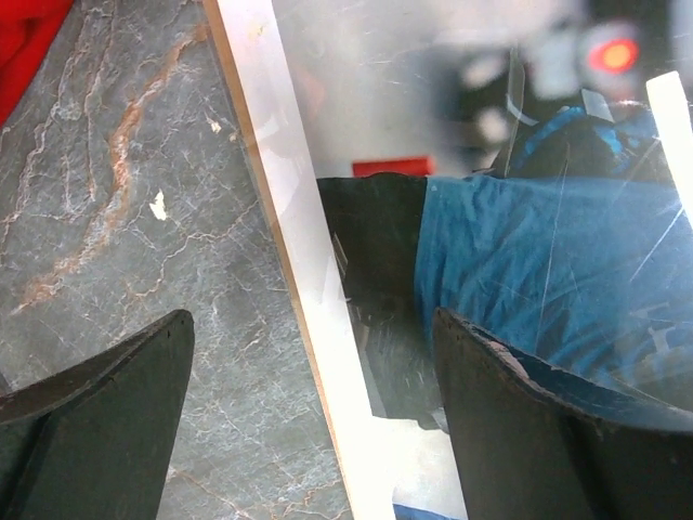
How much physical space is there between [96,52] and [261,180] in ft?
0.235

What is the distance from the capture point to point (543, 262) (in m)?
0.140

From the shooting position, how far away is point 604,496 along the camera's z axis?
0.062 meters

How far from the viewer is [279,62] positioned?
0.139m

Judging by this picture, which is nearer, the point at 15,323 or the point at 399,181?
the point at 399,181

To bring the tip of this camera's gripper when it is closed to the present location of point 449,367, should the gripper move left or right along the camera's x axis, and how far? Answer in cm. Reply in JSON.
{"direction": "right", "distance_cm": 4.0}

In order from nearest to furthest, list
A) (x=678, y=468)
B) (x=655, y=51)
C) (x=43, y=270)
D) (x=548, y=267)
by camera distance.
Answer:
(x=678, y=468) → (x=655, y=51) → (x=548, y=267) → (x=43, y=270)

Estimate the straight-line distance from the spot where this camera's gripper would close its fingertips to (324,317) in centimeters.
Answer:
1.6

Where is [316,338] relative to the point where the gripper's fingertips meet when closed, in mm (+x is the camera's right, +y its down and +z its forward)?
(1, 9, 19)

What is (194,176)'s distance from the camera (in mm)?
159

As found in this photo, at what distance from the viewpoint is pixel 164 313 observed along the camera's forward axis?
0.595ft

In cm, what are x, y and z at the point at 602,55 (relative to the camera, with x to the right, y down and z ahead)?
(6.4, -5.1, 12.0)

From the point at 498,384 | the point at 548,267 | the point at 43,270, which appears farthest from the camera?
the point at 43,270

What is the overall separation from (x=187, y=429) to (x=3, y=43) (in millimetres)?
159

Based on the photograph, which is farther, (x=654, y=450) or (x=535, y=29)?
(x=535, y=29)

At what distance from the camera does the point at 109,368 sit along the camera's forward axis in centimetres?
9.2

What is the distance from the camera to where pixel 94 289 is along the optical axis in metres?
0.186

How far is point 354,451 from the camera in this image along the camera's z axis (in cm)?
18.0

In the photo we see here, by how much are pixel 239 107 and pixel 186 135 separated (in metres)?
0.022

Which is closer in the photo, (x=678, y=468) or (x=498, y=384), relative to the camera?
(x=678, y=468)

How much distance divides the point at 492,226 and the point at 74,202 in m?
0.153

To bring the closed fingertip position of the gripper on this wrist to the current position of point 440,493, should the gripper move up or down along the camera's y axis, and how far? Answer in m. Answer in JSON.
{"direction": "down", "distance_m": 0.068}

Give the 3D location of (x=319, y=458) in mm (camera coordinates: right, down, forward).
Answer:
(-11, 80, 187)

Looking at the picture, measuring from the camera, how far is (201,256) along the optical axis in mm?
169

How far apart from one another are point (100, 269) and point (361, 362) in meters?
0.110

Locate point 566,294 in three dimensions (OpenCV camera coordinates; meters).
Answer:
(0.065, 0.010, 0.142)

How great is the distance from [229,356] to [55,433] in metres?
0.115
